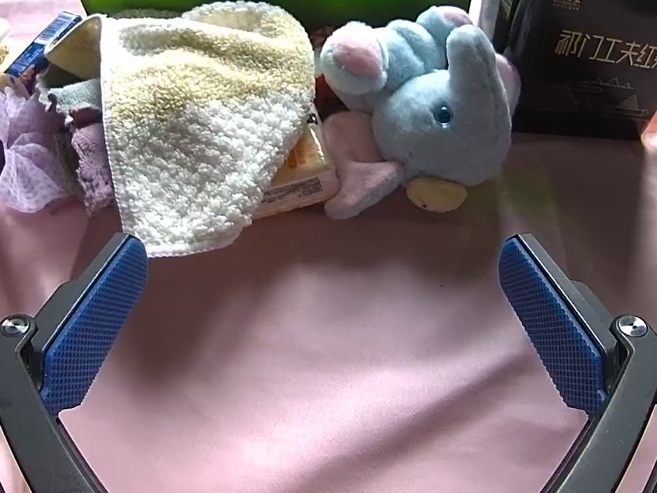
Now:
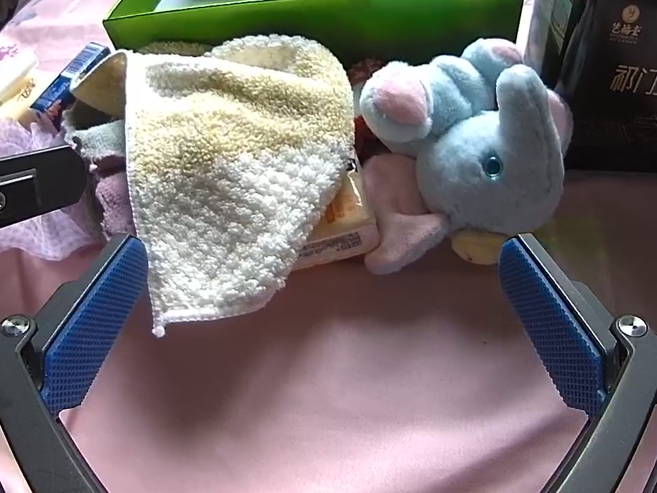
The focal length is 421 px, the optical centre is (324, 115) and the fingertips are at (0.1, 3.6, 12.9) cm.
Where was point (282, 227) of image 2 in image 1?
[249, 167]
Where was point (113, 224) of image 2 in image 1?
[89, 169]
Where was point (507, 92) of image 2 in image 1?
[455, 47]
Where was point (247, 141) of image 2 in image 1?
[216, 90]
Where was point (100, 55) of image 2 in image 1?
[72, 22]
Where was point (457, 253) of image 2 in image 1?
[412, 201]
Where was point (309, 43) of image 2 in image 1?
[274, 8]
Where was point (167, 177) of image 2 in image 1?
[142, 122]
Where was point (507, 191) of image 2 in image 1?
[457, 138]
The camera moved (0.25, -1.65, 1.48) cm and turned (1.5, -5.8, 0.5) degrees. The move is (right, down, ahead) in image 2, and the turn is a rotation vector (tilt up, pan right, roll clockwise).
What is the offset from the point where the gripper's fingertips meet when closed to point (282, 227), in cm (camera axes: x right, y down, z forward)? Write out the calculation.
Same point in image 1: (249, 167)
Lens distortion: small
Corrected for the turn = (249, 167) rotated by (-1.5, 5.8, -0.5) degrees = (293, 178)
Parallax in y = 178 - 227 = -49 px
Pixels from centre = 178 - 115 = 63 px
Depth = (focal length × move down - pixels from centre × move ahead) / parallax = (421 × (-1.65) - 63 × 1.48) / (-49) = (-694.65 - 93.24) / (-49) = -787.89 / (-49) = 16.1 cm
Right of the camera = (x - centre x) × depth / focal length = (282 - 324) × 16.1 / 421 = -1.6 cm
Down from the camera = (y - centre y) × depth / focal length = (227 - 115) × 16.1 / 421 = 4.3 cm
From the fingertips = (right, down, depth) - fingertips = (-1.6, 4.3, 16.1) - (0.1, 3.6, 12.9) = (-1.7, 0.7, 3.2) cm
Would the fingertips close on that exact spot? no
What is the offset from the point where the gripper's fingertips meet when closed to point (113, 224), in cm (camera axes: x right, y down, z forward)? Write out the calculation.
Same point in image 1: (89, 169)
Lens distortion: too large to triangulate
Estimated depth ≈ 15.4 cm
Right of the camera ≈ -8.7 cm
Down from the camera ≈ 4.5 cm
From the fingertips = (right, down, depth) - fingertips = (-8.7, 4.5, 15.4) - (0.1, 3.6, 12.9) = (-8.8, 0.9, 2.5) cm
Would the fingertips close on that exact spot? no
